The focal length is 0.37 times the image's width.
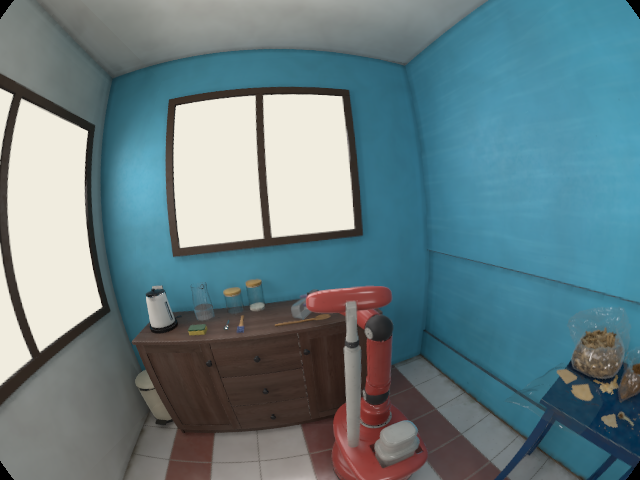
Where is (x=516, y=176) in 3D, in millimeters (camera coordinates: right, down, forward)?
(1022, -330, 886)

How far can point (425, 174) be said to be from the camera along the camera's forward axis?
164.5cm

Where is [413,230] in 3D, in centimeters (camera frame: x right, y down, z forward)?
(71.3, -7.2, 169.1)

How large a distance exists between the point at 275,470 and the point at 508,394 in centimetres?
145.1

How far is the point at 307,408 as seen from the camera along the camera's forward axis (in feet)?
3.900

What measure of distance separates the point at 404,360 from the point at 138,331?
2.202m

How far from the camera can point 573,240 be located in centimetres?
60.1

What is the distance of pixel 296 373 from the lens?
114.1 cm

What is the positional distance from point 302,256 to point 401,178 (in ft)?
3.004

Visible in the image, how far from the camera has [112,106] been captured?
40.40 inches

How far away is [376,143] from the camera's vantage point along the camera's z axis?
5.066ft

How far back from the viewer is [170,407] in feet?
3.194

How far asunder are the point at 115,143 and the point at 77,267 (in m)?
0.867

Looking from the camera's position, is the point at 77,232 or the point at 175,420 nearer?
the point at 77,232

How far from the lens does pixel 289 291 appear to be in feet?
4.937

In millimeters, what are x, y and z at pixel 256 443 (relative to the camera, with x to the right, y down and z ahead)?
(-400, 1283, 1047)

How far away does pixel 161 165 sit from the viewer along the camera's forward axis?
1208 millimetres

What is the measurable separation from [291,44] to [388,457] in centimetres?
237.3

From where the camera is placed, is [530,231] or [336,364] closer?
[530,231]

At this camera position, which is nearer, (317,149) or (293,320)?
(293,320)

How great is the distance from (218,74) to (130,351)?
209.3cm
